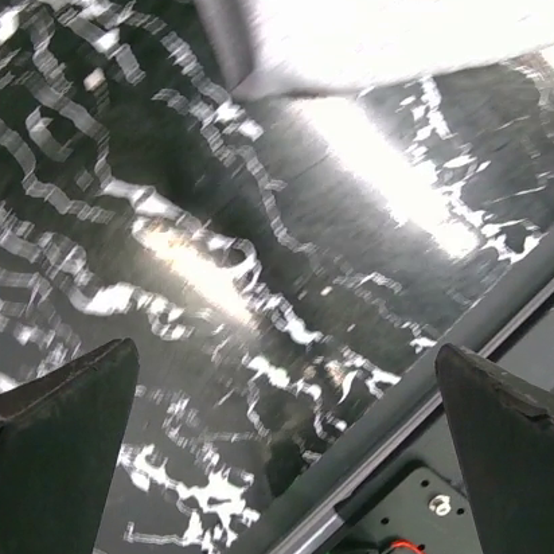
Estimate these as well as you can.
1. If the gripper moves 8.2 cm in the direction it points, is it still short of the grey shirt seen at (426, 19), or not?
yes
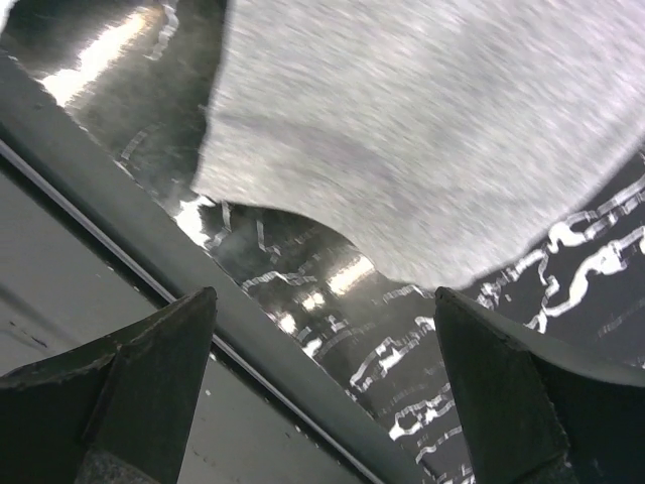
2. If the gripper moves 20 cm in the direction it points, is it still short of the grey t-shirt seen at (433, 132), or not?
no
